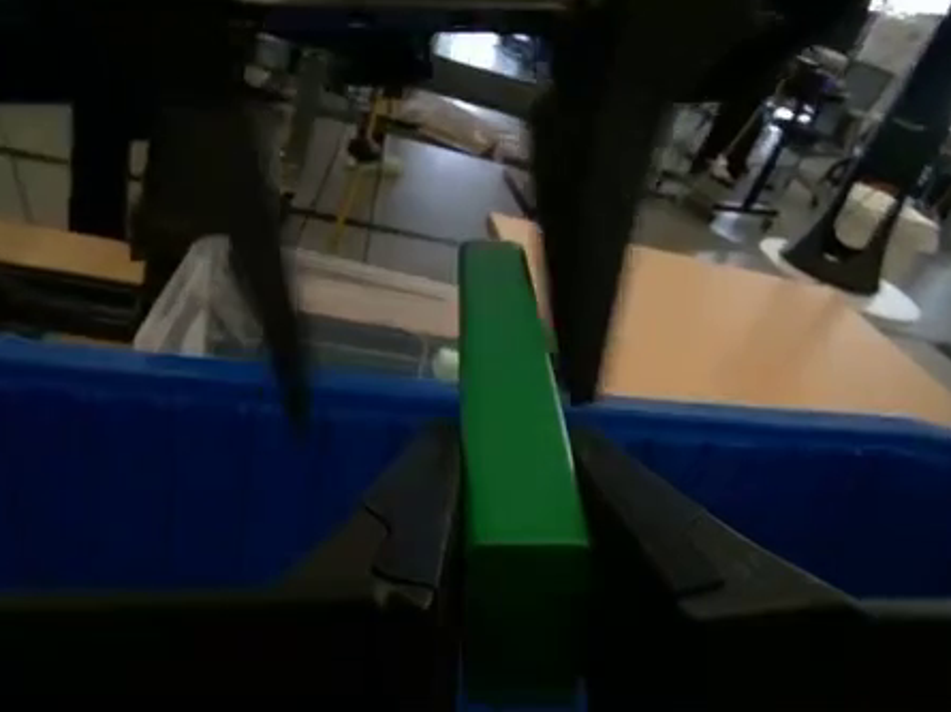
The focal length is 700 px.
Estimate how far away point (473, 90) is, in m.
2.45
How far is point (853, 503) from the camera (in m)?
0.40
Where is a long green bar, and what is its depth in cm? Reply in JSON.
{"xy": [526, 544], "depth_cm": 7.4}
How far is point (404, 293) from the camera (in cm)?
58.1
